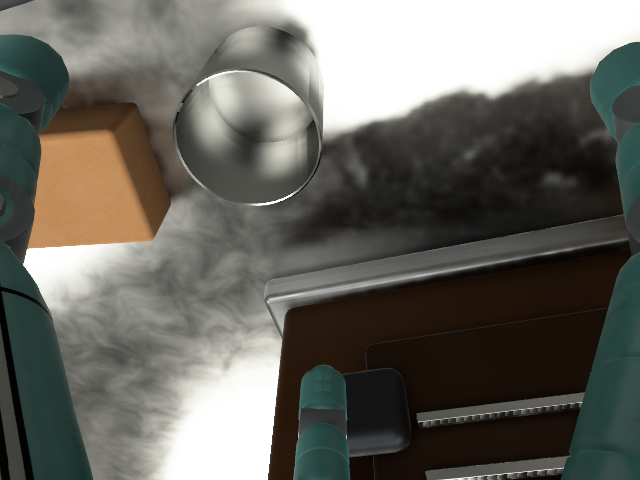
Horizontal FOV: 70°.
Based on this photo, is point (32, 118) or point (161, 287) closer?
point (32, 118)

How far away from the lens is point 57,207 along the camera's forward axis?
0.429 metres

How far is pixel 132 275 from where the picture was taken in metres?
0.576

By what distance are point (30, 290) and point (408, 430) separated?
0.329 m

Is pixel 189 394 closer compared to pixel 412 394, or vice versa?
pixel 412 394

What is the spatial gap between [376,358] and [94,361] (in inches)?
18.67

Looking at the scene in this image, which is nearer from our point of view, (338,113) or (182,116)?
(182,116)

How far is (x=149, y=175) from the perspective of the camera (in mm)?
451

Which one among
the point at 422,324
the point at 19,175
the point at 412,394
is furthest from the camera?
the point at 422,324

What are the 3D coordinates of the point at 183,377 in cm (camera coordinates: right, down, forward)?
(-21.2, 21.3, 70.6)

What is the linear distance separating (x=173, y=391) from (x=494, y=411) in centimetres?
54.2

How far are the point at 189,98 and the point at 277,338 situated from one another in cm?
38.8

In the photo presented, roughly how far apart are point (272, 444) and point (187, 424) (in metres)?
0.432

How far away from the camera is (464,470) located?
320 mm

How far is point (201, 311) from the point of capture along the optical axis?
0.614m

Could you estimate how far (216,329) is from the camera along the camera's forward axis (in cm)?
63.6

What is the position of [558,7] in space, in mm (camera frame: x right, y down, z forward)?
(199, -194, 381)

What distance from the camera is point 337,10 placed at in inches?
15.16

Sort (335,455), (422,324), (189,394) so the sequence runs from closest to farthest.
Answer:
(335,455) < (422,324) < (189,394)

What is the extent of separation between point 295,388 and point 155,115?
11.93 inches

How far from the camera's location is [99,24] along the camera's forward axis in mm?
395

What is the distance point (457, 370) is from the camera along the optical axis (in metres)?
0.397

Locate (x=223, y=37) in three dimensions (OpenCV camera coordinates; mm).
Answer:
(-85, -178, 400)
